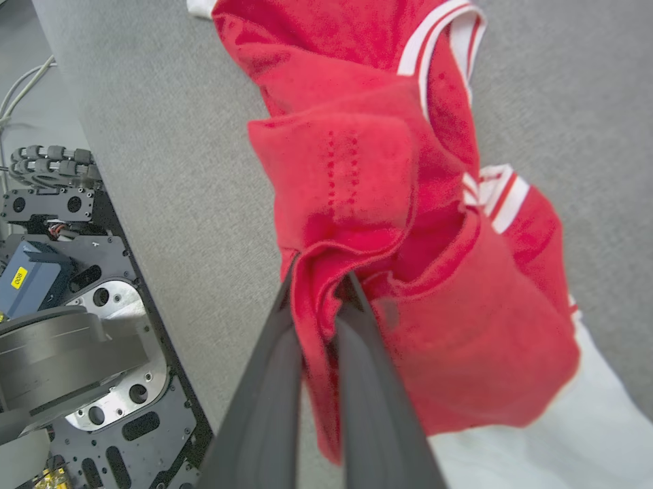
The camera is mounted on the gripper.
Give me the range from the camera to point 500,168. Give it in cm.
Answer:
Looks like 18.7 centimetres.
How far apart, point to point, are point 260,197 and point 639,129? Give it in cm.
Answer:
My estimate is 22.2 centimetres.
Based on this photo, what's the distance between point 500,168 and point 193,54? Give it in cm.
Answer:
About 21.6 centimetres, straight-line.
